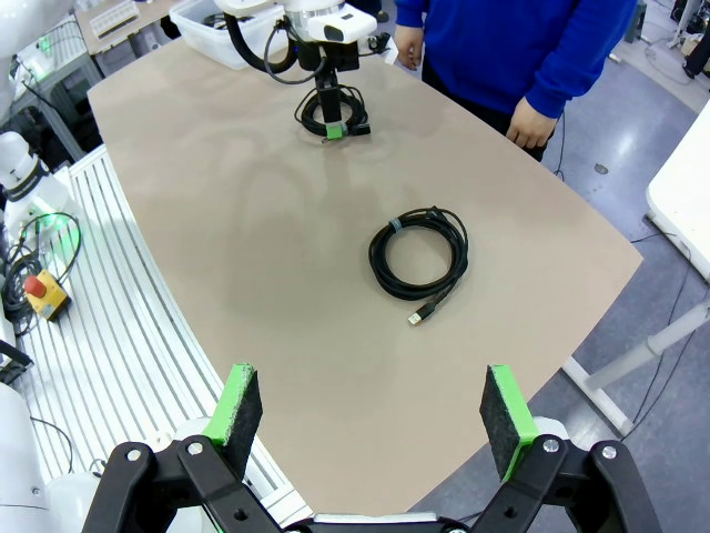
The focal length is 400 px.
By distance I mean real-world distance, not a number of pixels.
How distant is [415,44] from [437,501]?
1.351 m

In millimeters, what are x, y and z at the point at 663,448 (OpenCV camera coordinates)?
(1172, 675, 1099)

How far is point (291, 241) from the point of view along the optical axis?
1.851 ft

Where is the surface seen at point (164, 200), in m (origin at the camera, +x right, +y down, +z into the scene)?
(-0.329, -0.121, 0.617)

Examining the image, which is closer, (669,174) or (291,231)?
(291,231)

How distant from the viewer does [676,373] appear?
123.5cm

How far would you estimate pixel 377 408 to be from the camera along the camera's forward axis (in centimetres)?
44.6

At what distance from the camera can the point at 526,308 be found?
499mm

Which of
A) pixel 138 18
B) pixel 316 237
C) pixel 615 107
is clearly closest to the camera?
pixel 316 237

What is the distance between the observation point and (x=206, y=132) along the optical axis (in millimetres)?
695

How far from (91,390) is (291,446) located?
1.491 feet

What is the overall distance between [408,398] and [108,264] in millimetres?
678

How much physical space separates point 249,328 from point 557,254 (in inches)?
17.50

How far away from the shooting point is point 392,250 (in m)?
0.550

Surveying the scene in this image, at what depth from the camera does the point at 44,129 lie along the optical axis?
6.438 feet

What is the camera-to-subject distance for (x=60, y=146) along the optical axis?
189.8 centimetres

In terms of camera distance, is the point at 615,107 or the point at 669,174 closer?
the point at 669,174

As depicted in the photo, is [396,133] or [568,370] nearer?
[396,133]

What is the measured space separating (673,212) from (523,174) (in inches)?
12.89

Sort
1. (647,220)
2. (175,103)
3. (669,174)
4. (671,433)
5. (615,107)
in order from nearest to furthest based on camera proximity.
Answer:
(669,174) → (175,103) → (671,433) → (647,220) → (615,107)

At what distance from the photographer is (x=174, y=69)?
32.93 inches

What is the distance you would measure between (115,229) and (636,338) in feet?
5.935

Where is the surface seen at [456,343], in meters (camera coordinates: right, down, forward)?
(0.121, 0.089, 0.481)
